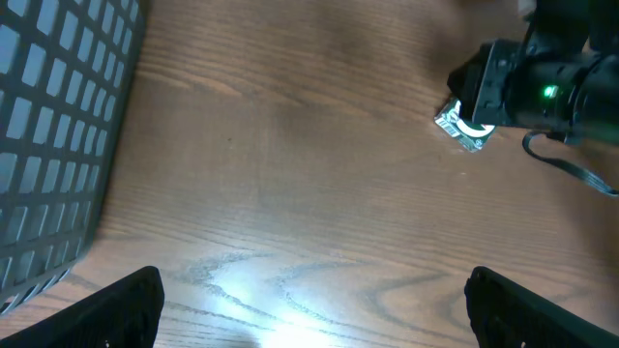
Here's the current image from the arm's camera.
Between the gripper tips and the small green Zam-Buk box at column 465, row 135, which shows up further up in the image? In the image, the small green Zam-Buk box at column 465, row 135 appears further up.
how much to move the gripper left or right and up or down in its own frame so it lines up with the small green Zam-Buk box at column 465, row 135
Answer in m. To line the gripper up with the small green Zam-Buk box at column 465, row 135 in its own frame, it should move 0.189 metres to the right and 0.054 metres down.
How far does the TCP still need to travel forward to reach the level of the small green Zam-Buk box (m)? The along-axis distance from the fingertips to the small green Zam-Buk box works out to 0.297 metres.
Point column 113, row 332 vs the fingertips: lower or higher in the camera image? In the camera image, point column 113, row 332 appears lower than the fingertips.
